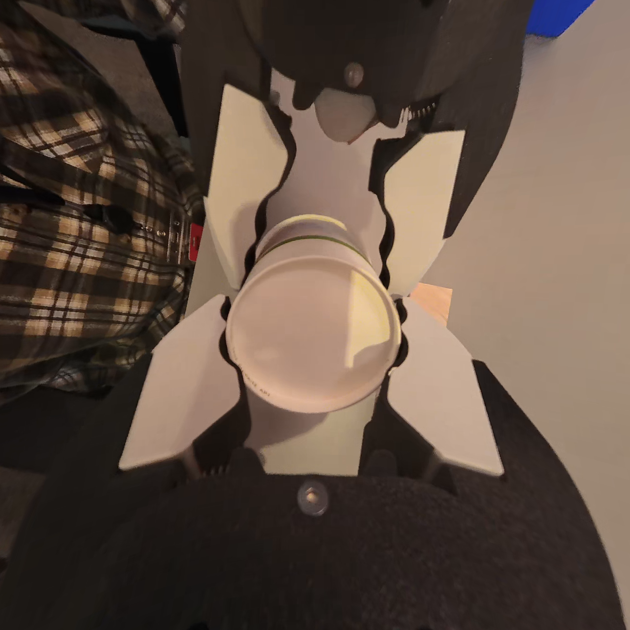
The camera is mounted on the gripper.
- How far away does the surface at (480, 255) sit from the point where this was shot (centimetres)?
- The surface at (480, 255) sits about 29.0 centimetres away.
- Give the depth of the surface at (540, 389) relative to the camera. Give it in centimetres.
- The surface at (540, 389) sits about 28.1 centimetres away.
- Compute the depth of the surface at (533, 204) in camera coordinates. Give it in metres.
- The camera is 0.295 metres from the surface at (533, 204).
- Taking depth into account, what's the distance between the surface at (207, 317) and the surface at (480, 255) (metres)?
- My estimate is 0.298 metres.
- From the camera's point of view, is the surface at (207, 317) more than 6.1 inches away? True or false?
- false
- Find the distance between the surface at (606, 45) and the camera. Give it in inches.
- 12.2 inches.
